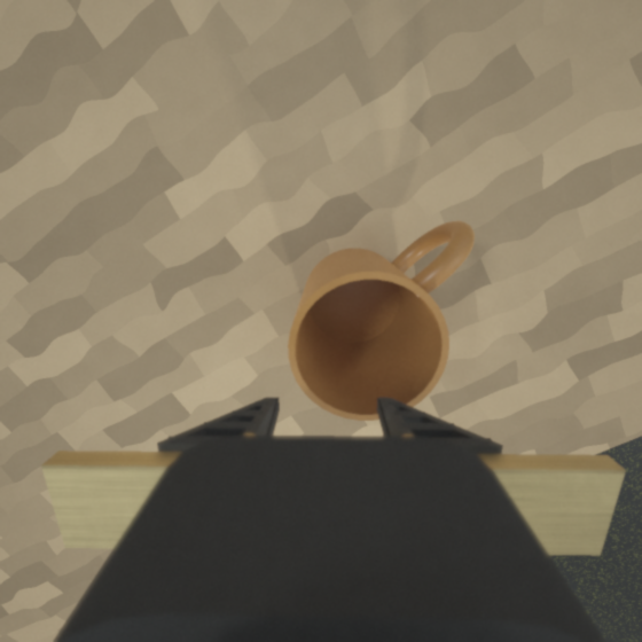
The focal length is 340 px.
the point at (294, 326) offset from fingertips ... 0.014 metres to the left, 0.022 metres up and 0.022 metres forward.
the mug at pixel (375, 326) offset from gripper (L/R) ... 0.032 metres to the right.
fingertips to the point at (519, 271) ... 0.172 metres.
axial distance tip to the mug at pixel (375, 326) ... 0.111 metres.
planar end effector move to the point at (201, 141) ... 0.076 metres to the left and 0.109 metres up.
